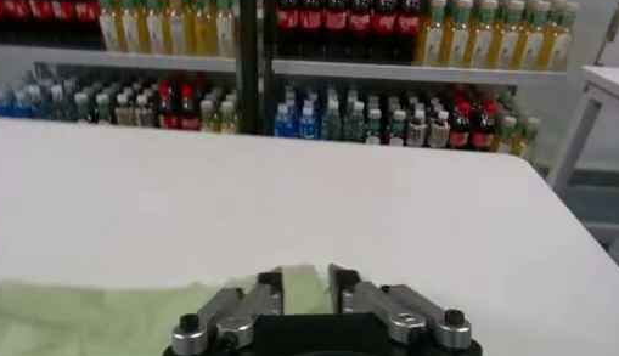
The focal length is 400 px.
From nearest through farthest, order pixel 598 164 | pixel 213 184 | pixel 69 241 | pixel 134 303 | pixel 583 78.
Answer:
pixel 134 303 < pixel 69 241 < pixel 213 184 < pixel 583 78 < pixel 598 164

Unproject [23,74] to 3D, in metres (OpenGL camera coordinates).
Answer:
(-1.069, 0.386, -1.458)

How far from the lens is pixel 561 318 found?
32.1 centimetres

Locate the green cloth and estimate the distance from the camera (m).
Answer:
[51,327], 0.284 m

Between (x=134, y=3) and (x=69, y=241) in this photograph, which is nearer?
(x=69, y=241)

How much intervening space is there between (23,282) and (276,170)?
280 mm

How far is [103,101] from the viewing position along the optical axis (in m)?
1.321

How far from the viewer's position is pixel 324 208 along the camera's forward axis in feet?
1.420

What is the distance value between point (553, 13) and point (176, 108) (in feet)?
3.862

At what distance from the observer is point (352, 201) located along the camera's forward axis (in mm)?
447

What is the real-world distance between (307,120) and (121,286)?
3.390 feet

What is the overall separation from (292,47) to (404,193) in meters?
0.893

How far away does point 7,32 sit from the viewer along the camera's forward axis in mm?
1247

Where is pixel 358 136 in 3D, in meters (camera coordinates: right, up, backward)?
(0.158, 0.134, -1.317)

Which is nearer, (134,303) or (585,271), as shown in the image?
(134,303)

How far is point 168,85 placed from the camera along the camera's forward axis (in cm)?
133.8

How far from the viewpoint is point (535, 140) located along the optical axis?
4.269 feet

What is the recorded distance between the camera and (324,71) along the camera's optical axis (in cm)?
121.4
